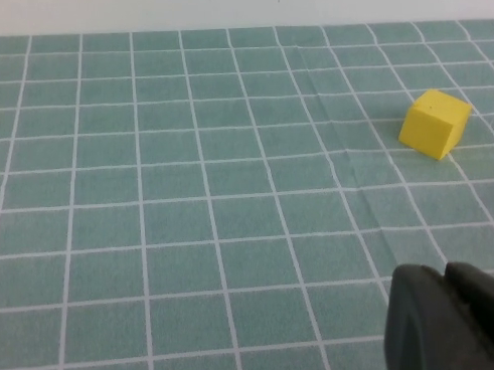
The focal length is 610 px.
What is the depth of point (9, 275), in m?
0.378
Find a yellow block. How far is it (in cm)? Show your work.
Location: (438, 117)
Edges: (422, 153), (446, 94)
Size in pixels = sqrt((446 - 422)^2 + (153 - 94)^2) = 64 px
Physical size: about 4.9 cm
Depth = focal length * physical size / size in pixels = 610 * 4.9 / 64 = 46.7 cm
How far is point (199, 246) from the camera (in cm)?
40.1
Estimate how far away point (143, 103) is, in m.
0.526
